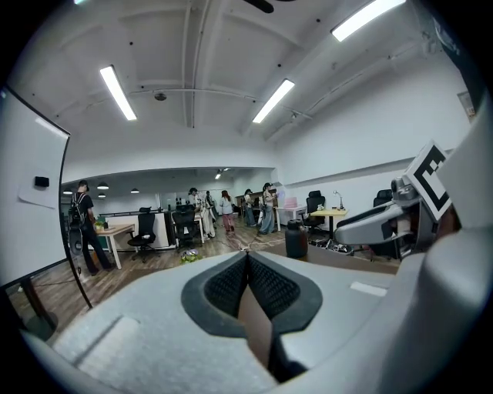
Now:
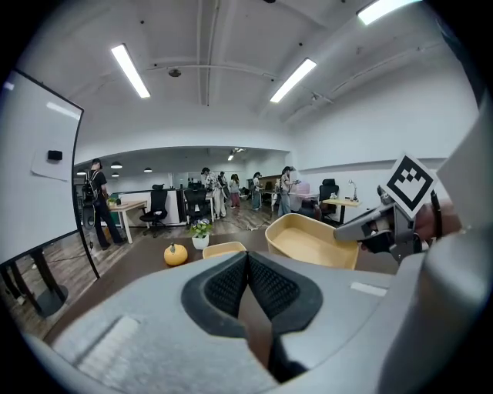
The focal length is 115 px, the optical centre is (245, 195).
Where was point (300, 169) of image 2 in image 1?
[286, 184]
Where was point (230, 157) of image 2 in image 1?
[217, 176]
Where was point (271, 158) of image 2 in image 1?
[257, 174]
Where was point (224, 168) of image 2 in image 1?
[212, 187]
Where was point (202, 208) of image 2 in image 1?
[191, 230]
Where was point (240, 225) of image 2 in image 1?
[231, 244]
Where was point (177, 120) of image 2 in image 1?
[164, 142]
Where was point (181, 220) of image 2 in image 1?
[170, 243]
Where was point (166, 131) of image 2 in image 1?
[152, 152]
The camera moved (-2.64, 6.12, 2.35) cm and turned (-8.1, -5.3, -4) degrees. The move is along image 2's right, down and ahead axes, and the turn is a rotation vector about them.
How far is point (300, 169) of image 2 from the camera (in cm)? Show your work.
In image 1: (286, 184)
Lens distortion: small
Without the rotation = (286, 184) rotated by (8.1, 5.3, 4) degrees = (301, 170)
Shift in x = 301 - 300 = 1 px, too small to triangulate
Depth: about 352.9 cm
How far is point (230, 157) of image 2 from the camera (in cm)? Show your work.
In image 1: (217, 176)
Lens distortion: small
Without the rotation = (217, 176) rotated by (8.1, 5.3, 4) degrees = (229, 158)
Shift in x = 229 - 230 = -1 px, too small to triangulate
Depth: about 541.5 cm
